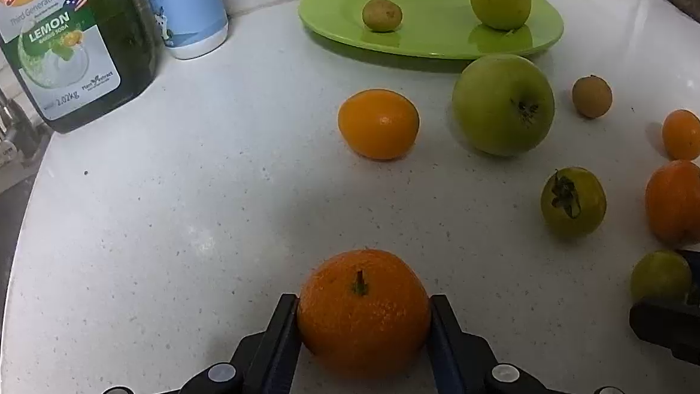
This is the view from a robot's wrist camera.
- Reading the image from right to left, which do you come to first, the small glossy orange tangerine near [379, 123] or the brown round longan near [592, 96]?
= the brown round longan
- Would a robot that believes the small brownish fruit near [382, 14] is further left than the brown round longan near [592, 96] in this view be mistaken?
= no
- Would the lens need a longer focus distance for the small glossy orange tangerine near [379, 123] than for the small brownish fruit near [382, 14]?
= no
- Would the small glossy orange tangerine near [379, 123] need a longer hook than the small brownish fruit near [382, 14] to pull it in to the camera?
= no
